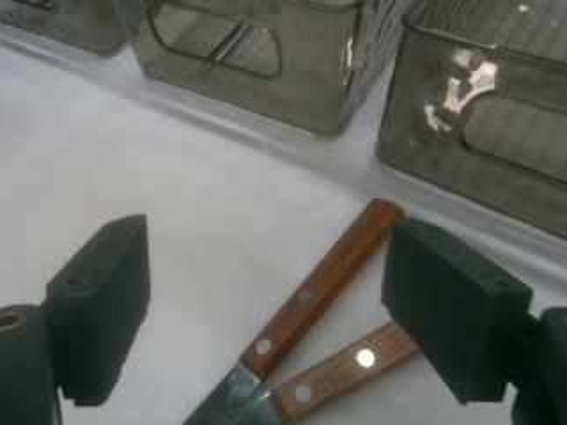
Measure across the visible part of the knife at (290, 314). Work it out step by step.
Real span: about 1.2 cm
Edge pixels: (282, 307), (307, 328)
Span in the image = sqrt((307 - 282)^2 + (328 - 307)^2) = 33 px
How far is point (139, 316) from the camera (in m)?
0.09
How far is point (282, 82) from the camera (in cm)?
20.0
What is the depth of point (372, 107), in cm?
22.3
